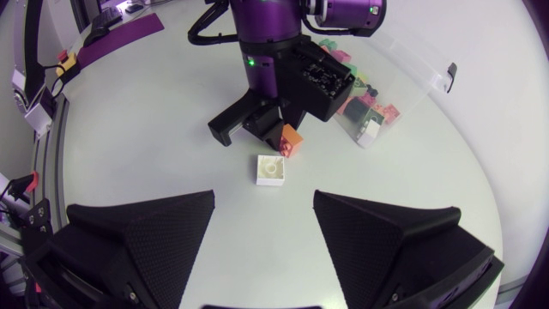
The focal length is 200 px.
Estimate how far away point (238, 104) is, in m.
0.18
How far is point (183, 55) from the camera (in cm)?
38.0
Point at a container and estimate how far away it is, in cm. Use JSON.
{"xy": [412, 86], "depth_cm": 16.1}
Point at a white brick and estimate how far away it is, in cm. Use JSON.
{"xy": [270, 168], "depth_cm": 23.7}
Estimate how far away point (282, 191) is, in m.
0.24
